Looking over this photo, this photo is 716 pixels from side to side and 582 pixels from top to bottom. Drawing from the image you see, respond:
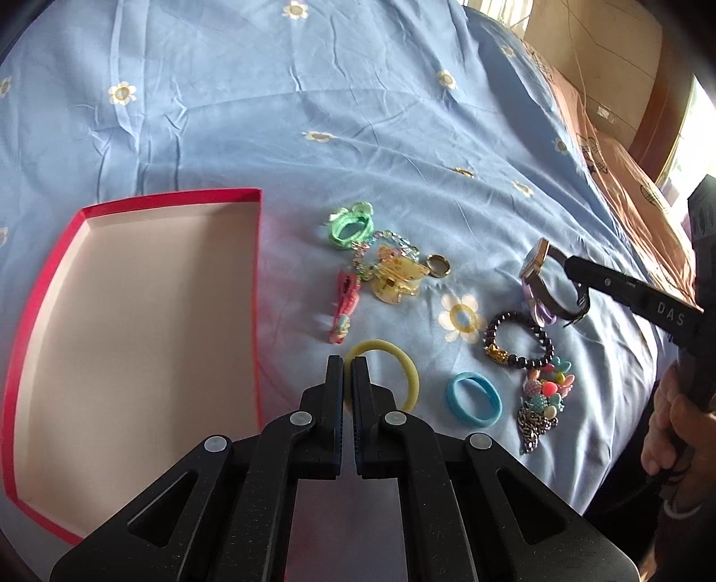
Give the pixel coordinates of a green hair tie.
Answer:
(351, 226)

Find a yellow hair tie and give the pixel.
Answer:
(405,366)

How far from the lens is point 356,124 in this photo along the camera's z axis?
14.47 inches

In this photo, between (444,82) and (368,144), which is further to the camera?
(444,82)

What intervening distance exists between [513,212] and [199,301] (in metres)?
0.357

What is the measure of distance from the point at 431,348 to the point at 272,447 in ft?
0.454

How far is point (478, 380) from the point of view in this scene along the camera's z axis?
0.527 feet

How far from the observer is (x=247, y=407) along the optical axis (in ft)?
0.464

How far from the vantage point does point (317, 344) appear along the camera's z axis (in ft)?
0.573

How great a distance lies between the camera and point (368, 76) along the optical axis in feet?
1.237

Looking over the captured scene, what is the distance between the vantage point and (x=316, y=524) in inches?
4.20

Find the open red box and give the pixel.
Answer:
(257, 250)

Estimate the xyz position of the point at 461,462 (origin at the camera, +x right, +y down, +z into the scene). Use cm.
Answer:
(3.3, 4.7, 6.2)

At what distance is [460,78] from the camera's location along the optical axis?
0.423 meters

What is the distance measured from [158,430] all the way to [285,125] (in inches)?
15.84

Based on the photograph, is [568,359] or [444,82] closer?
[568,359]

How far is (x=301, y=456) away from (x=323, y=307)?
0.431ft

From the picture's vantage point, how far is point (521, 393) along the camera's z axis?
15.8 cm

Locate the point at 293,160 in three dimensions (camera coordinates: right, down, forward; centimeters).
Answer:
(-6.0, -15.8, 29.4)

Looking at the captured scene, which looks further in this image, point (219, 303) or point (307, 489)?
point (219, 303)
